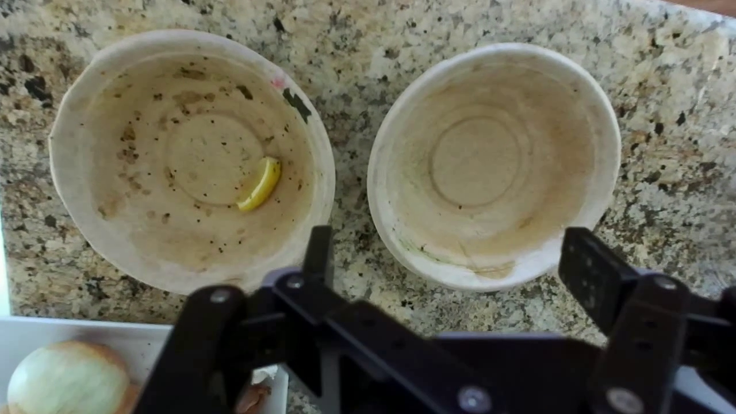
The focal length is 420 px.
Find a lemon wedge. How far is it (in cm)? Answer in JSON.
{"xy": [262, 184], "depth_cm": 36.1}
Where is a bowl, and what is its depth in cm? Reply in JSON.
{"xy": [144, 218], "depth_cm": 36.4}
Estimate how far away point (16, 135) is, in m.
0.354
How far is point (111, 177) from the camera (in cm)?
34.4
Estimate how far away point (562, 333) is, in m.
0.475
